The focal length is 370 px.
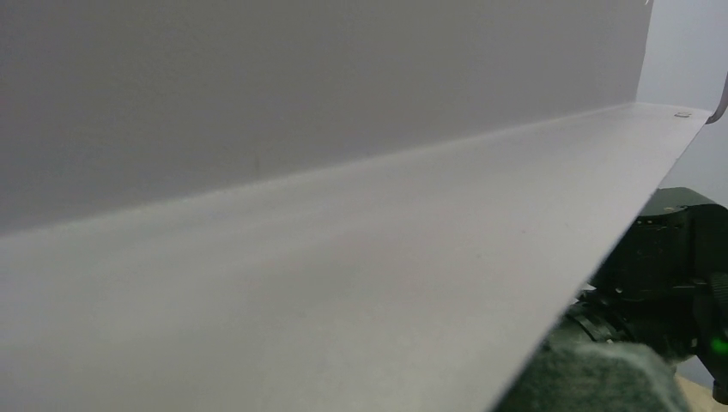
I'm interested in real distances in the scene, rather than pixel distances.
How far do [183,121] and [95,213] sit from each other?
0.083ft

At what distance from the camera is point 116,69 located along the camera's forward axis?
0.070 metres

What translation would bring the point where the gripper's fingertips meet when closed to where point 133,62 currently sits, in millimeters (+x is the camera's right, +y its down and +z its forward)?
(-38, -53, -77)

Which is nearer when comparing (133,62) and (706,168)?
(133,62)

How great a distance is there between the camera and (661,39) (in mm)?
531

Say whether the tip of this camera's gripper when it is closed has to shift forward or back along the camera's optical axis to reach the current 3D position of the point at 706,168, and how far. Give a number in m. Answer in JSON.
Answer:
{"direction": "forward", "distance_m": 0.378}

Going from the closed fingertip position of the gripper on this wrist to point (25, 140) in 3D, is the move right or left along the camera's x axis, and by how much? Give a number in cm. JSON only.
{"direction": "left", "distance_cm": 5.2}

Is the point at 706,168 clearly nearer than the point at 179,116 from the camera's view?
No

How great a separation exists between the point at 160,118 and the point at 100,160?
0.045 ft

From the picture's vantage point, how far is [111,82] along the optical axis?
0.228 feet

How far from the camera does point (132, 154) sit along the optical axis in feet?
0.242

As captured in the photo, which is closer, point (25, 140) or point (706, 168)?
point (25, 140)

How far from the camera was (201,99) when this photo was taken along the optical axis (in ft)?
0.260

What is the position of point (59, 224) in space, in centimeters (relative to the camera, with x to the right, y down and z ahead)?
(-5.9, 0.3, 7.0)

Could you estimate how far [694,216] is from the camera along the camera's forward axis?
0.616 feet

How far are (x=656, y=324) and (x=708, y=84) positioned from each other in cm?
49.4

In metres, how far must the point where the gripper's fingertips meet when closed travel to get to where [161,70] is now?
0.097

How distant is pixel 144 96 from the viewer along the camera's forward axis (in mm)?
73

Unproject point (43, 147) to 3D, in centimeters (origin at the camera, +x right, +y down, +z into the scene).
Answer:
(-5.9, -1.1, 6.5)

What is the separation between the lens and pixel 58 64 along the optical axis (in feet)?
0.214

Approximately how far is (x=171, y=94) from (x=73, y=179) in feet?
0.080

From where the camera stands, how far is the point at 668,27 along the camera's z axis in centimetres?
52.2

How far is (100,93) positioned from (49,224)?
0.026 m

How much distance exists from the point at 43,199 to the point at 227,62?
44mm

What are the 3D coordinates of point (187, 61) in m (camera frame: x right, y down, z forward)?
(-0.038, -0.031, 0.077)
